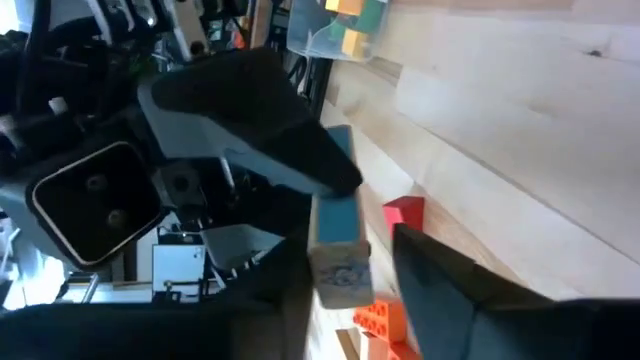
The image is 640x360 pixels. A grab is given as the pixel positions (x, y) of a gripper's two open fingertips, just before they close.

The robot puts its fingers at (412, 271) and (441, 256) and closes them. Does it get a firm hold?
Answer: No

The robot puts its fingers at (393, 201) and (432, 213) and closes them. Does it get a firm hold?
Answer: Yes

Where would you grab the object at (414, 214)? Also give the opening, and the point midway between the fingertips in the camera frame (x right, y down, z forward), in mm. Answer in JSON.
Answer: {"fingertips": [[400, 220], [426, 210]], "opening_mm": 38, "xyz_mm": [76, 28, 274]}

